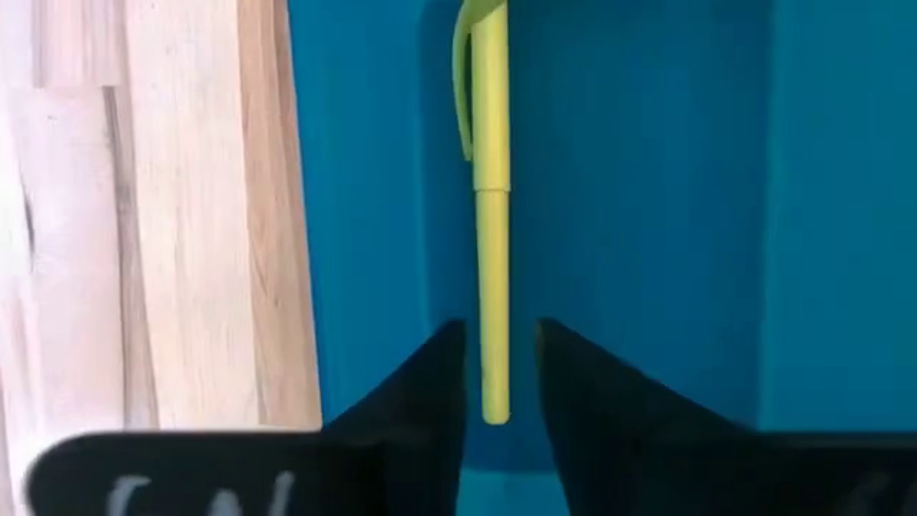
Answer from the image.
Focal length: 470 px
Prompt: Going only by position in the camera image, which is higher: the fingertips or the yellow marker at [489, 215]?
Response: the yellow marker at [489, 215]

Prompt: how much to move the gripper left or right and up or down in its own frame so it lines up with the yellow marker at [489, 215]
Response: left: 0.3 centimeters, up: 2.3 centimeters

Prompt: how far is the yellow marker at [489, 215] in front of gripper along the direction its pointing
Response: 3.1 centimeters

